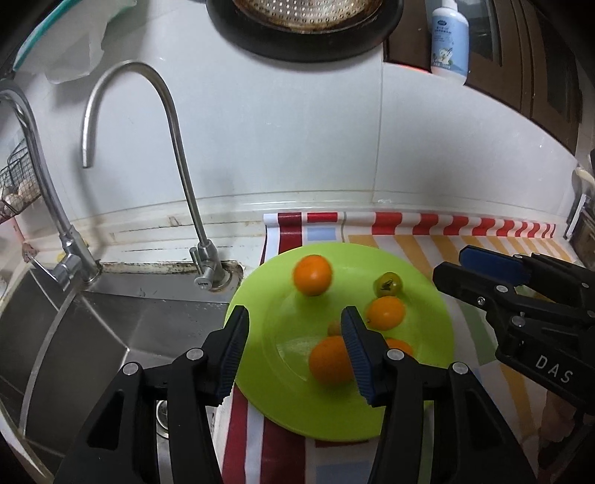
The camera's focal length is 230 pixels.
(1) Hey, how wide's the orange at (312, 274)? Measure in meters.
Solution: About 0.038 meters.
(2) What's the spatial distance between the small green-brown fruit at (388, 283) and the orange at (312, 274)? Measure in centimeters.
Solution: About 7.8 centimeters.
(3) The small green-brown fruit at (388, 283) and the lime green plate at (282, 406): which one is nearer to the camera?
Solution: The lime green plate.
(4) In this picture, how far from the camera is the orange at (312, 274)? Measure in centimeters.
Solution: About 21.1 centimeters.
